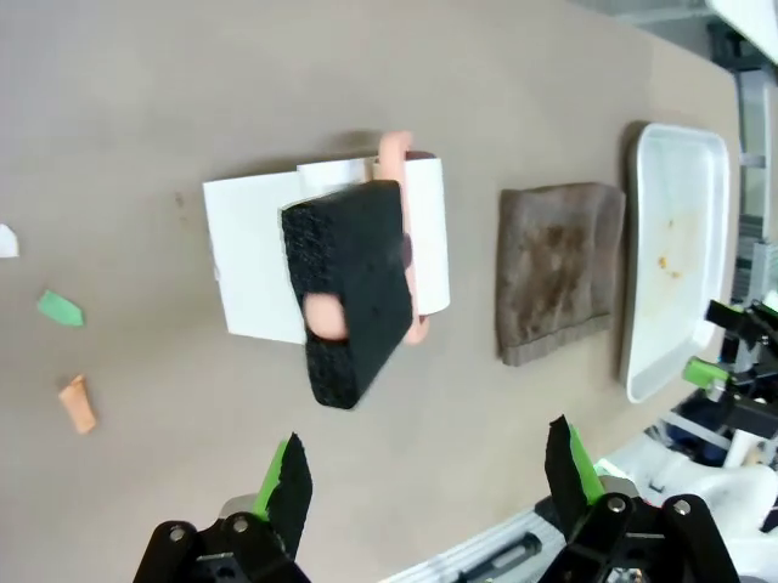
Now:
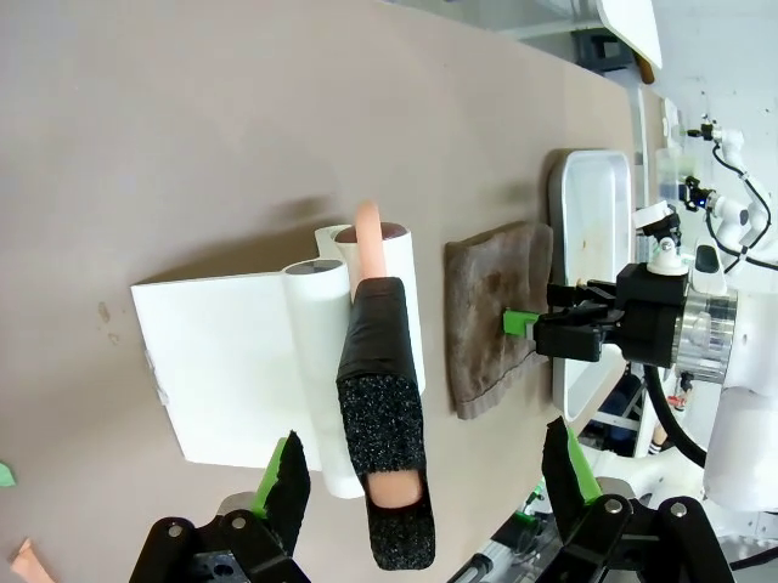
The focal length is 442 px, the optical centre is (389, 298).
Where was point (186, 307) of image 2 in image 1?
[239, 199]
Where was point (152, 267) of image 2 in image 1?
[221, 171]
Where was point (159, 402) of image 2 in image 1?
[213, 278]
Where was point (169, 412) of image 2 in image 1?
[220, 287]
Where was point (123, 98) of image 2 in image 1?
[209, 45]
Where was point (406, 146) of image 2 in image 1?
[464, 96]
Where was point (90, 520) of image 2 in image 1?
[138, 368]
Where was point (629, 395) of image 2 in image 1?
[727, 415]
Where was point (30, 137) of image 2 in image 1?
[136, 70]
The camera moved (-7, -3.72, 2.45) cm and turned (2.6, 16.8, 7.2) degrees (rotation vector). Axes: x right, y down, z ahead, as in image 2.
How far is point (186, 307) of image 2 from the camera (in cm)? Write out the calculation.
In image 1: (239, 199)
Lens distortion: too large to triangulate
Depth: about 18.9 cm
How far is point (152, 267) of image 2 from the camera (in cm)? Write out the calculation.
In image 1: (221, 171)
Lens distortion: too large to triangulate
Depth: about 19.9 cm
